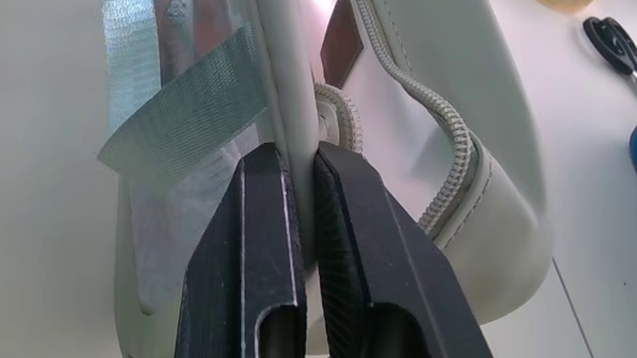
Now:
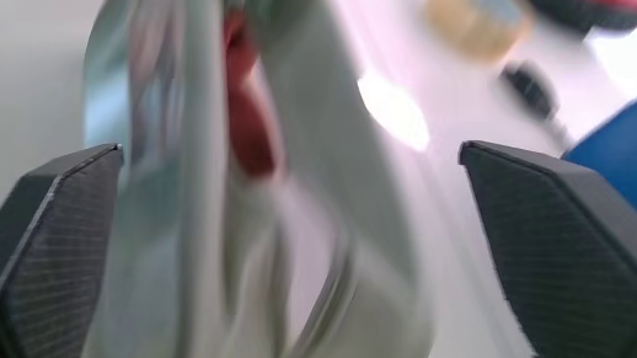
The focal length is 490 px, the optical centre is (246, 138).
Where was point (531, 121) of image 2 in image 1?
[617, 76]
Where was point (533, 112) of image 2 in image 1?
[618, 67]
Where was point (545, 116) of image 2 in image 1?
[631, 72]
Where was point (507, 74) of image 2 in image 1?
[591, 23]
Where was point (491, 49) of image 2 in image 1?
out of view
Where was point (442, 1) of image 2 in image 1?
out of view
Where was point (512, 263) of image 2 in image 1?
on the gripper
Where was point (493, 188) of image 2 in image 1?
on the gripper
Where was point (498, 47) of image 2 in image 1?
out of view
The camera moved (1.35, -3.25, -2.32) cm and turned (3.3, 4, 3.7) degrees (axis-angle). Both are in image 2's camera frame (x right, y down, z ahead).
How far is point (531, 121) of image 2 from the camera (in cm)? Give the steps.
In image 1: (617, 76)
Lens distortion: small
With the camera's turn undone = (617, 76) rotated by (-3.3, -4, -3.7) degrees = (560, 85)
Parallax in y = 85 - 121 = -36 px
Pixels from centre = 85 - 138 = -53 px
Depth = (focal length · move down - pixels from centre · move ahead) / parallax = (490 · (-3.25) - (-53) · (-2.32)) / (-36) = (-1592.5 - 122.96) / (-36) = -1715.46 / (-36) = 47.7 cm
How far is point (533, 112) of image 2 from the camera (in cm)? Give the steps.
In image 1: (618, 67)
Lens distortion: small
With the camera's turn undone = (618, 67) rotated by (-3.3, -4, -3.7) degrees = (560, 77)
Parallax in y = 77 - 112 = -35 px
Pixels from centre = 77 - 138 = -61 px
Depth = (focal length · move down - pixels from centre · move ahead) / parallax = (490 · (-3.25) - (-61) · (-2.32)) / (-35) = (-1592.5 - 141.52) / (-35) = -1734.02 / (-35) = 49.5 cm
